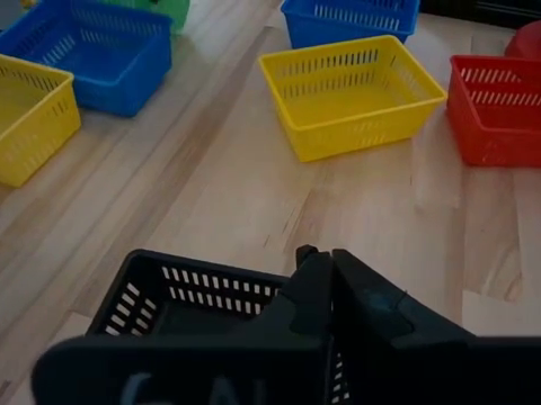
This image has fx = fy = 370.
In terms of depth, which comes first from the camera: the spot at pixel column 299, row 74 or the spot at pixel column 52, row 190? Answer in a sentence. The spot at pixel column 52, row 190 is in front.
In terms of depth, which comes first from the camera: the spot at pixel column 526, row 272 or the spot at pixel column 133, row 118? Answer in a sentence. The spot at pixel column 526, row 272 is in front.
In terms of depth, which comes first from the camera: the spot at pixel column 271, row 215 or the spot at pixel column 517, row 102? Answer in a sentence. The spot at pixel column 271, row 215 is in front.
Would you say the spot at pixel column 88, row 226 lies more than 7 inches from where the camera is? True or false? True.
